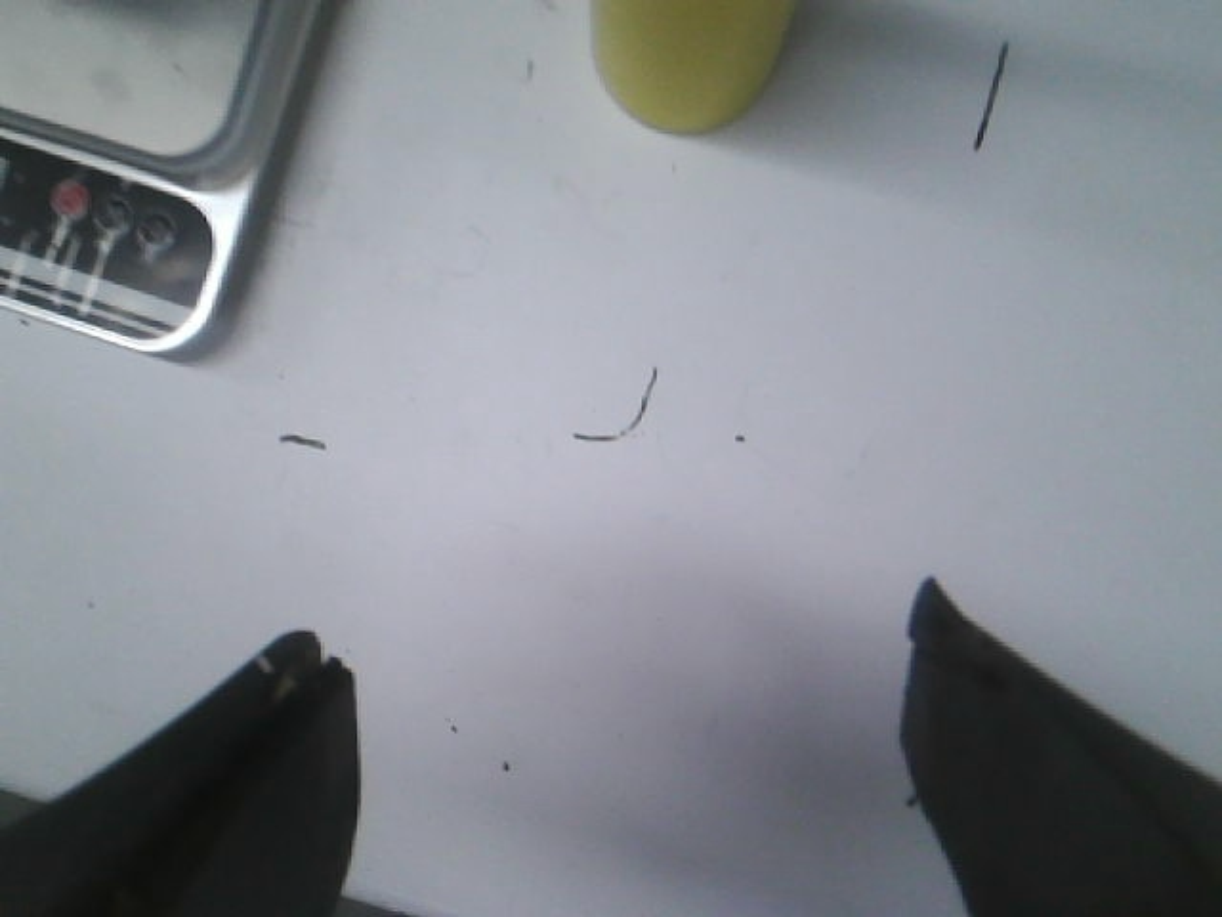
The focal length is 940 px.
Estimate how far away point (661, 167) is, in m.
0.324
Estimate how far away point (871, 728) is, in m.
0.307
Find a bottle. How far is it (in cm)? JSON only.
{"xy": [684, 65], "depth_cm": 27.5}
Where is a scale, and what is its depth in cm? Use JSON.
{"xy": [142, 106], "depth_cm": 28.8}
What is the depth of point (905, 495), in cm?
31.5
